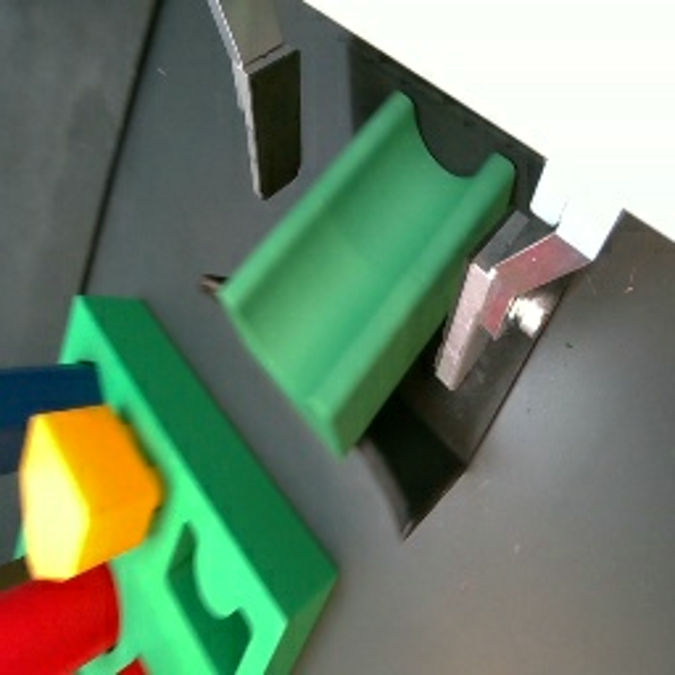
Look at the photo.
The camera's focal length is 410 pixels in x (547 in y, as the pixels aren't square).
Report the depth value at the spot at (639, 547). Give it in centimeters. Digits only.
16.2
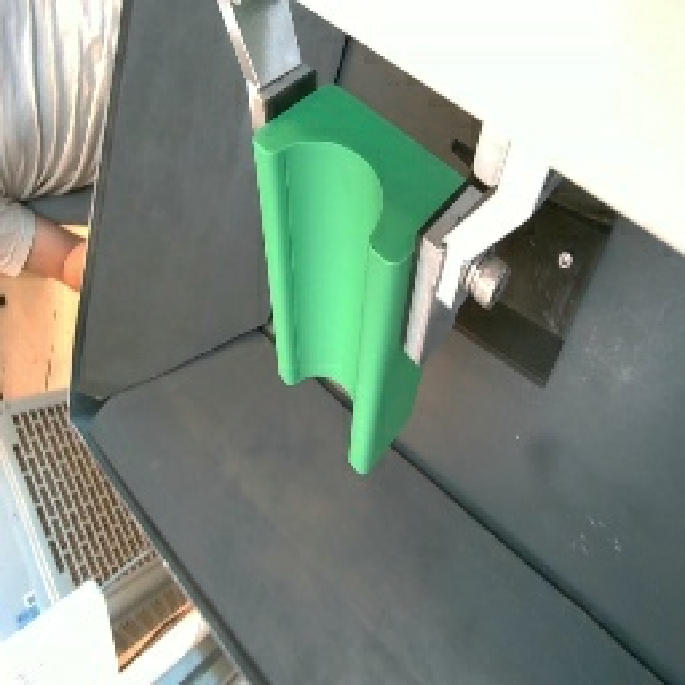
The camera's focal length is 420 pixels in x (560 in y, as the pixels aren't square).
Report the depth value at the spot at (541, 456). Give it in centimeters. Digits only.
36.9
